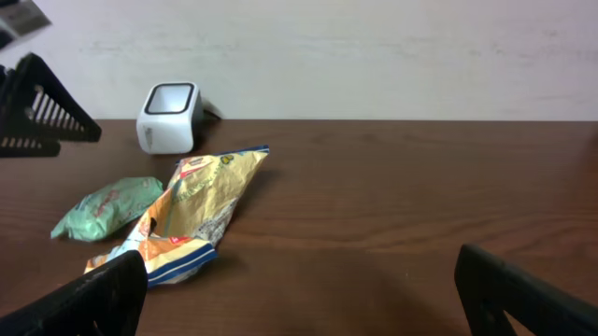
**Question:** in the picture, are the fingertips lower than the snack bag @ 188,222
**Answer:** yes

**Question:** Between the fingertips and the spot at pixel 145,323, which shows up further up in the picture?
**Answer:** the fingertips

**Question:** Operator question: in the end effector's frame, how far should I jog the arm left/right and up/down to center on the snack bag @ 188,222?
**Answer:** left: 5in and down: 5in

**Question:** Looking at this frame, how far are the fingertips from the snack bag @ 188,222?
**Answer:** 10in

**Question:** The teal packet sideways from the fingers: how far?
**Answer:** left: 8in

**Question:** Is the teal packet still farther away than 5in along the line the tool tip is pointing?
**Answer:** yes

